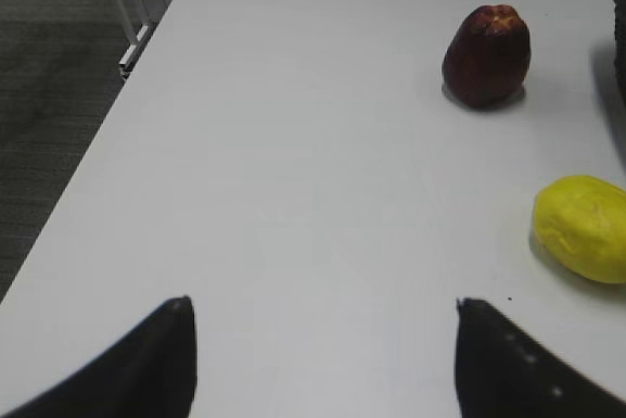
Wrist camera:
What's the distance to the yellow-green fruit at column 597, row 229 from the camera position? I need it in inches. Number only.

15.3

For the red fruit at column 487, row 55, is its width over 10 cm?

no

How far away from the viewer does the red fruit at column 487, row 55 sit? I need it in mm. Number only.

505

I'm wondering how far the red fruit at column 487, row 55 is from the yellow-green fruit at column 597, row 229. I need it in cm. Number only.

19.8

